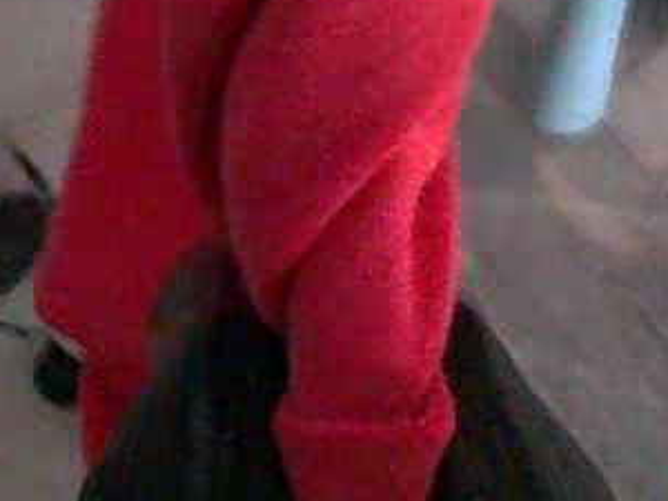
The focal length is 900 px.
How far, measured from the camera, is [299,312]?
62 mm

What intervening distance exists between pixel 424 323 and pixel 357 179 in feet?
0.035

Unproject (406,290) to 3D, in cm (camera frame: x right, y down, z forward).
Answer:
(0.5, 0.3, 6.1)

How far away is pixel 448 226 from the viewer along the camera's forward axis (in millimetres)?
65

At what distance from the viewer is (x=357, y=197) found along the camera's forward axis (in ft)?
0.199

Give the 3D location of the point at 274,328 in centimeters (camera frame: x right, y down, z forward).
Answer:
(-0.4, 0.6, 6.6)

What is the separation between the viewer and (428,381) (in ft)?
0.202

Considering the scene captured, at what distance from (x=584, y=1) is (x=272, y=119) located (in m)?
0.762

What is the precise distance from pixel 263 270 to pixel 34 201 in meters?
0.505

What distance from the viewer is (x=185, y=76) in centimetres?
6.6

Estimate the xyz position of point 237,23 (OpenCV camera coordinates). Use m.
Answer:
(-0.007, -0.016, 0.063)

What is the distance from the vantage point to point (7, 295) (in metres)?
0.542

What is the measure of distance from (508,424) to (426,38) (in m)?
0.026

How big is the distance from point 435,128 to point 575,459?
0.025 metres

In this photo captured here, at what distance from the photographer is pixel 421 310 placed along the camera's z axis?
2.44 inches

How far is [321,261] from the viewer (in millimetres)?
61

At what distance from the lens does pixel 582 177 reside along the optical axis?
90.6 cm
